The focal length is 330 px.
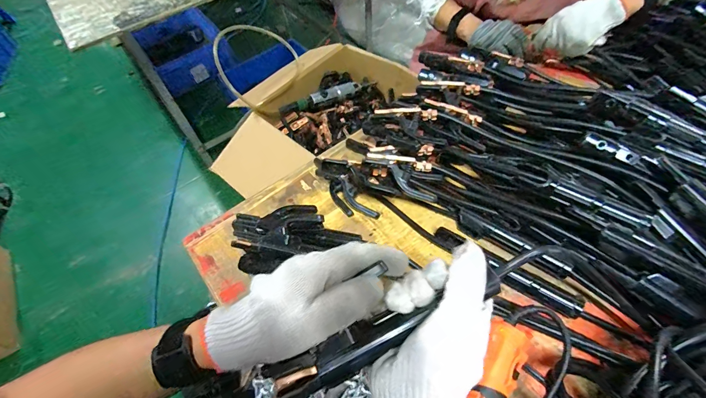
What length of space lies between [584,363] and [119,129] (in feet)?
8.075

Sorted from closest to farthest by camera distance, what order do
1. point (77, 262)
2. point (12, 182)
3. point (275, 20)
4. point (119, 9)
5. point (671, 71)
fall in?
point (671, 71) < point (119, 9) < point (77, 262) < point (12, 182) < point (275, 20)

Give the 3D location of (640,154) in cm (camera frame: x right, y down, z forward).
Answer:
(37.9, -5.9, 44.1)

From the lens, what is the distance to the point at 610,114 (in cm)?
46.7

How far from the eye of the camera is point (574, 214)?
0.406m

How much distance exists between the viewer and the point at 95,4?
999 millimetres

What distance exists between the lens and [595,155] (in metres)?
0.459

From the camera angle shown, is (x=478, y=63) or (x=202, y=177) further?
(x=202, y=177)

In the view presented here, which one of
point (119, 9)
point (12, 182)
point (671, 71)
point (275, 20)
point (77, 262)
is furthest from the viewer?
point (275, 20)

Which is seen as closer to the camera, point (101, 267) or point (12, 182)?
point (101, 267)

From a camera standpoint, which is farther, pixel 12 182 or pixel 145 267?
pixel 12 182

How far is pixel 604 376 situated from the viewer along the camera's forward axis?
35.9cm

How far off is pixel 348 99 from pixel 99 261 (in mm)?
1330

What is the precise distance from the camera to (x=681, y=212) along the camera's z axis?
41.9cm

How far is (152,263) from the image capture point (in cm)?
148.5

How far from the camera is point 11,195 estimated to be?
5.775 feet

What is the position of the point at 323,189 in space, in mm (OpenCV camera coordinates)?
(-49, -17, 562)

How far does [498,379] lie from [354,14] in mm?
2026

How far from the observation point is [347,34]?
203.6 cm

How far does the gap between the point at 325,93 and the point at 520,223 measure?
630mm

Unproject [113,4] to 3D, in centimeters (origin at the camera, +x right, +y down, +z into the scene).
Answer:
(-71.3, -57.8, 99.7)

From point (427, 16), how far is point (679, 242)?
645 mm

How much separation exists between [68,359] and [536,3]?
0.960 m
